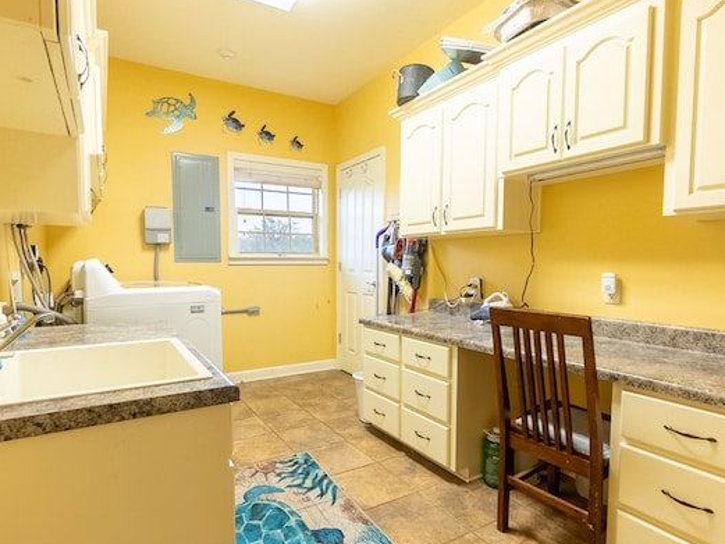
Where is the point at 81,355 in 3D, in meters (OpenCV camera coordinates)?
(-0.97, 0.29, 1.34)

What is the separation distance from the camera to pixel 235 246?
3.71 meters

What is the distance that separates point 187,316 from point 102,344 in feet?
4.58

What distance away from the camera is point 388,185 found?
3.41 metres

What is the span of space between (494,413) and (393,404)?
580 mm

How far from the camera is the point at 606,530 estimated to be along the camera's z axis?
58.9 inches

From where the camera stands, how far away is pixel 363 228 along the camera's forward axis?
3748 mm

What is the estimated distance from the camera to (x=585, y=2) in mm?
1594

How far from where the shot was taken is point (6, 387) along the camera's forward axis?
1094 mm

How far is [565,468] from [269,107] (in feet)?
12.1

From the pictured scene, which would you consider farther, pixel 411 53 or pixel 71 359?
pixel 411 53

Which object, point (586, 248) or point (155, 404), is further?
point (586, 248)

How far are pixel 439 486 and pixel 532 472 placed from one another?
50 centimetres

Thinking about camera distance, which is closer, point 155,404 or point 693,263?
point 155,404

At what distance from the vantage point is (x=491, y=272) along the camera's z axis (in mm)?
2534

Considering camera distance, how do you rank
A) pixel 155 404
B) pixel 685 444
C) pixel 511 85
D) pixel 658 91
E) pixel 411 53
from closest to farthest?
pixel 155 404 < pixel 685 444 < pixel 658 91 < pixel 511 85 < pixel 411 53

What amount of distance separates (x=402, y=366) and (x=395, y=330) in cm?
21

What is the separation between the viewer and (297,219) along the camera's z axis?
13.4 ft

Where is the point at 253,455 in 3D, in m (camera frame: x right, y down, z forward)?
(-0.65, 1.10, 2.37)

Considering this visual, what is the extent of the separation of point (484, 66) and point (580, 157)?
29.8 inches

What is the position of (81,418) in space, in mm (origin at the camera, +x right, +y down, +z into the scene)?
(-563, 292, 781)

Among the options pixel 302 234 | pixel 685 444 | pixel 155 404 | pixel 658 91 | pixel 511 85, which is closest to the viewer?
pixel 155 404

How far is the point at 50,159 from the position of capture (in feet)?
4.27
